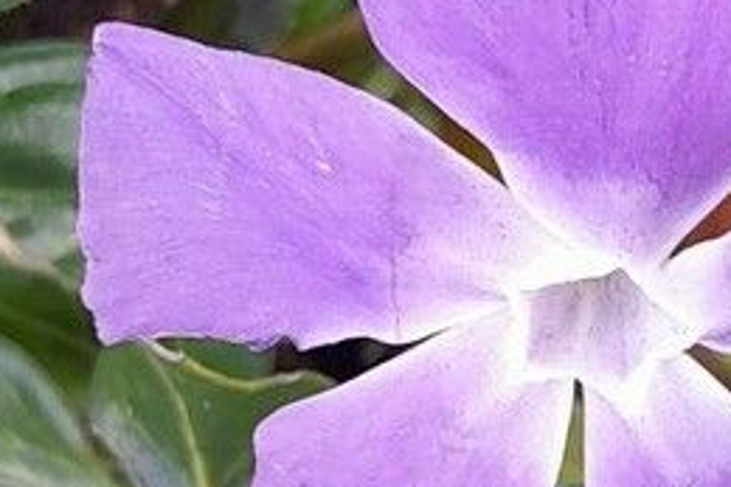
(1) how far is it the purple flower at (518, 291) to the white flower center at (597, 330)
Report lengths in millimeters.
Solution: About 6 mm apart.
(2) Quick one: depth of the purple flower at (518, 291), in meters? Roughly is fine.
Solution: I'd say 0.18 m.
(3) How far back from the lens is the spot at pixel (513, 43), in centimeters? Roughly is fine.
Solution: 16 cm from the camera.
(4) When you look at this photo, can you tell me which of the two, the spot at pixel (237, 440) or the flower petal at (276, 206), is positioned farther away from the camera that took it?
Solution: The spot at pixel (237, 440) is further away.
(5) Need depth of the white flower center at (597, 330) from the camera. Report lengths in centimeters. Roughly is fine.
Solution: 18 cm or so.
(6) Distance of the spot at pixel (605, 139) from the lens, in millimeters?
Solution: Depth: 161 mm.
